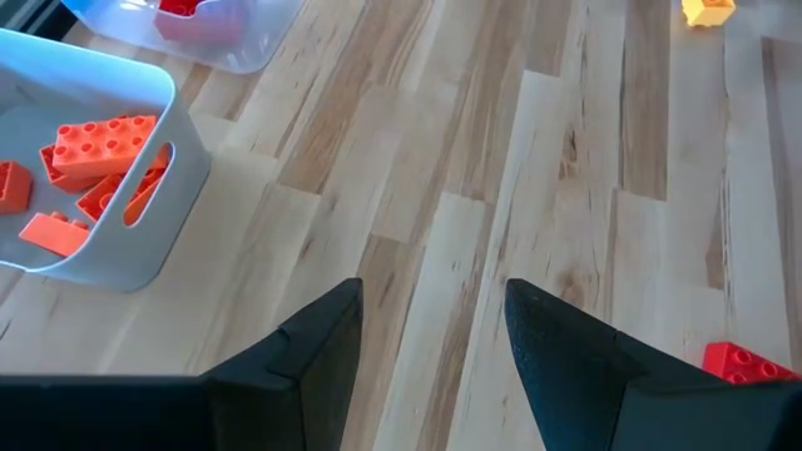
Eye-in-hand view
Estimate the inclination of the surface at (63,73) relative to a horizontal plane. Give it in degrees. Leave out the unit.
86
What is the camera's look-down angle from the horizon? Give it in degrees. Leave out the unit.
67
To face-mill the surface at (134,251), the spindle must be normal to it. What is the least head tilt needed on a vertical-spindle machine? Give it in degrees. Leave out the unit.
83
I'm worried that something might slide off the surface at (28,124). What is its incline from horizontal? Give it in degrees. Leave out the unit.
2
